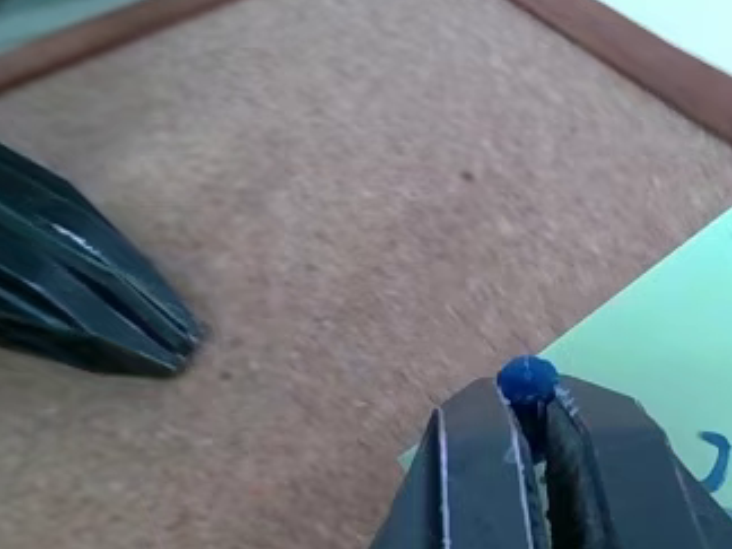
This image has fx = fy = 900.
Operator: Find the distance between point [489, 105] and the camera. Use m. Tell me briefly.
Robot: About 0.244 metres from the camera.
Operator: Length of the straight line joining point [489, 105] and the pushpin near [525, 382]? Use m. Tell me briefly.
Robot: Just about 0.162 metres.
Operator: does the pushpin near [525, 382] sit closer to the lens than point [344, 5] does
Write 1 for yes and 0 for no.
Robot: 1
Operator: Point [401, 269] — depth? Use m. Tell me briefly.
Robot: Somewhere near 0.204 metres.
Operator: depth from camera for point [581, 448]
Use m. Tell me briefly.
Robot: About 0.078 metres.
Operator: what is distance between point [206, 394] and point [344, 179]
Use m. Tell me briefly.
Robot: Approximately 0.071 metres.
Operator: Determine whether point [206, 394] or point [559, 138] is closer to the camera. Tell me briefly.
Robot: Point [206, 394] is the nearer one.
